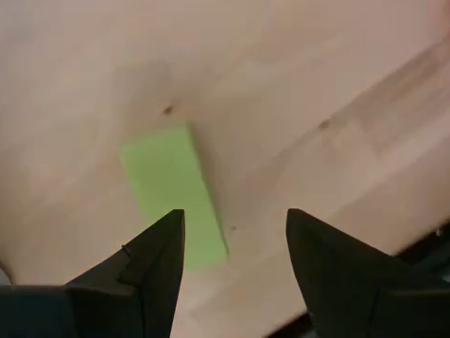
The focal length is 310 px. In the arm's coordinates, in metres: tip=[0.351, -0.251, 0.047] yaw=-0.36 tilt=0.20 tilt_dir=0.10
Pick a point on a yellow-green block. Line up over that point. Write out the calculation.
Yellow-green block: pixel (172, 195)
Where the gripper would land: (211, 192)
Gap right in the picture ≈ -0.018 m
Gap up in the picture ≈ -0.001 m
Picture right, in the arm's axes = (cos(yaw), sin(yaw)) = (cos(-0.36), sin(-0.36)) = (0.936, -0.352)
Picture up, in the arm's axes = (-sin(yaw), cos(yaw)) = (0.352, 0.936)
Move = gap right × picture right + gap up × picture up = -0.018 × (0.936, -0.352) + (-0.001) × (0.352, 0.936) = (-0.017, 0.005) m
New position = tip + move = (0.351, -0.251) + (-0.017, 0.005) = (0.334, -0.246) m
Distance to move = √((-0.017)² + 0.005²) = 0.018 m
Lined up before moving (within 0.02 m)? 0.018 < 0.02, so yes
